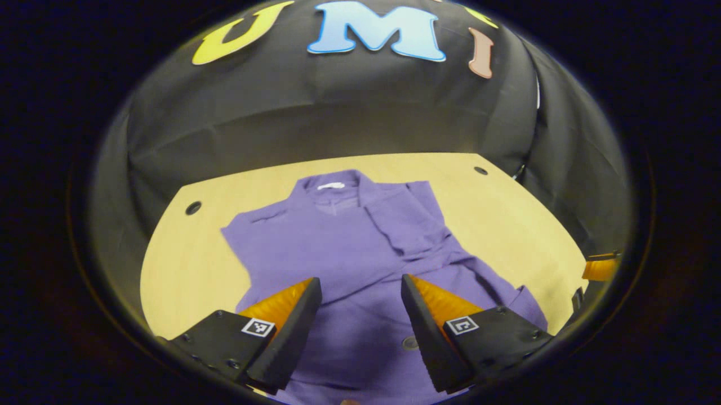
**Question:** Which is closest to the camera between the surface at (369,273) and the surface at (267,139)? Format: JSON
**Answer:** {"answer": "surface at (369,273)"}

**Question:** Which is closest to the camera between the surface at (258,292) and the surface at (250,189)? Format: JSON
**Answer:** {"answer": "surface at (258,292)"}

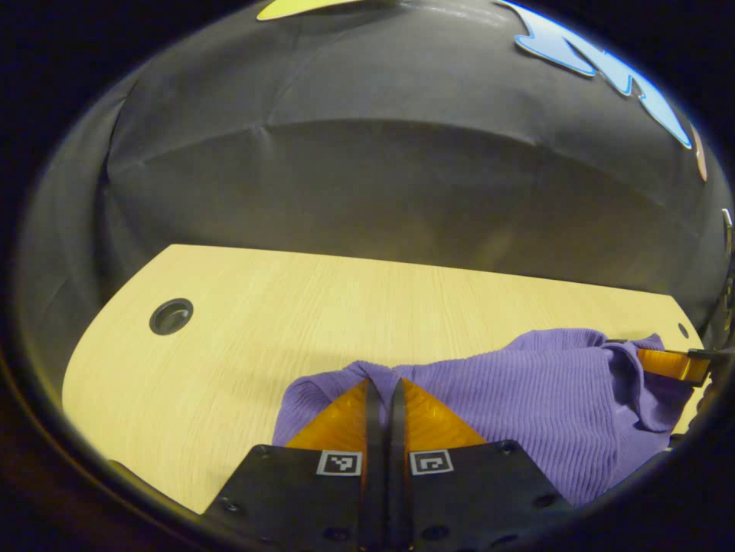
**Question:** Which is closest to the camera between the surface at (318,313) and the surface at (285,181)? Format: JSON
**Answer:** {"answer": "surface at (318,313)"}

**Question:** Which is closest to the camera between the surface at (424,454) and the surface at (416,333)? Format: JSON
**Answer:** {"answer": "surface at (424,454)"}

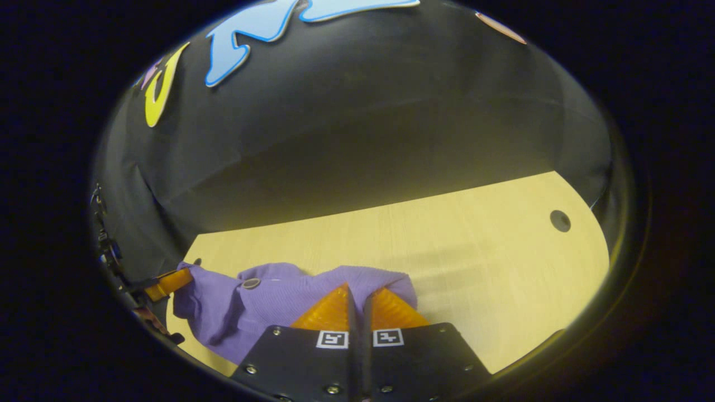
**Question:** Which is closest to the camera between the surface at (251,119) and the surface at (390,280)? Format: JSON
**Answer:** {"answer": "surface at (390,280)"}

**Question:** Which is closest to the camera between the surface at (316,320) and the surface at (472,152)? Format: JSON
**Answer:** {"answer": "surface at (316,320)"}

